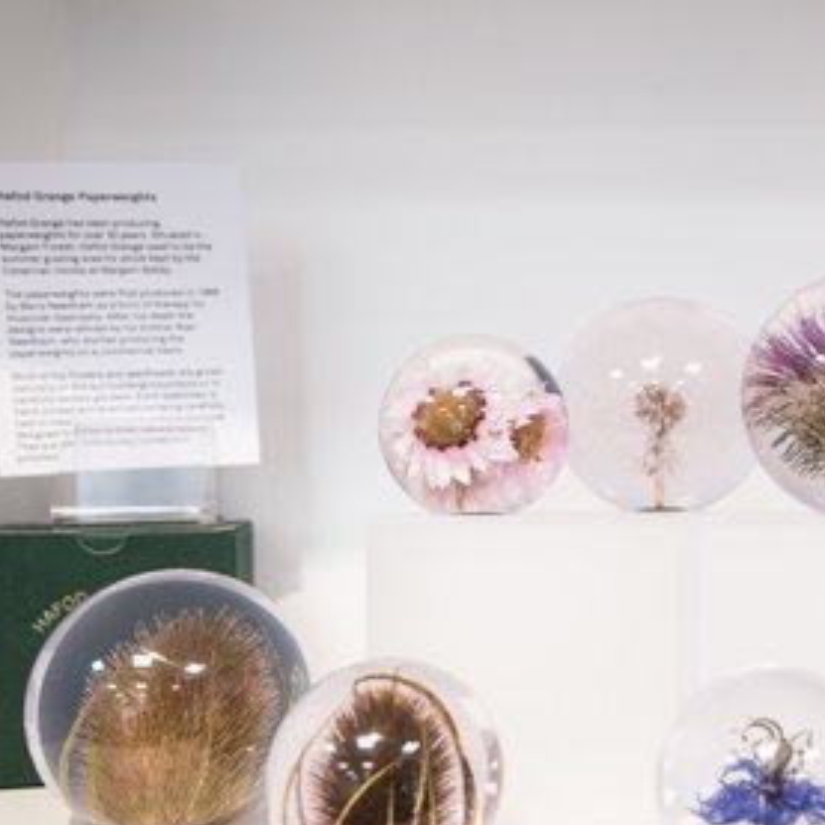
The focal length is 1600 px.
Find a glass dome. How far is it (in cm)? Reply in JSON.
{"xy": [162, 701], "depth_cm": 51.3}
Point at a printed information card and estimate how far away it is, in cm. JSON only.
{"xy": [117, 317], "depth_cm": 62.4}
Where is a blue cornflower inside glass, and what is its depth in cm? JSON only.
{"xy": [775, 790], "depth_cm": 46.4}
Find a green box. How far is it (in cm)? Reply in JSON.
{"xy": [43, 600], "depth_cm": 59.3}
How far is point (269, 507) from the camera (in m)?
0.687
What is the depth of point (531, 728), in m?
0.546
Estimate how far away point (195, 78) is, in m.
0.685
